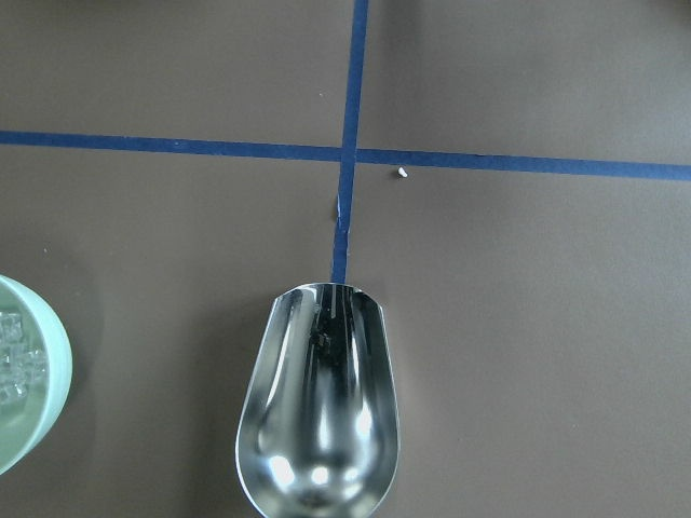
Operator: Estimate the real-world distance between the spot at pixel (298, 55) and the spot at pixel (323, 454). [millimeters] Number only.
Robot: 269
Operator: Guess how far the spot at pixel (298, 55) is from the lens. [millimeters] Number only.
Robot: 353
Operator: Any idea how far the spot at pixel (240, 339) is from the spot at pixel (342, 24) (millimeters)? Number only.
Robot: 233
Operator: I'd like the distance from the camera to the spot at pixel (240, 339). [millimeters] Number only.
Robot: 346
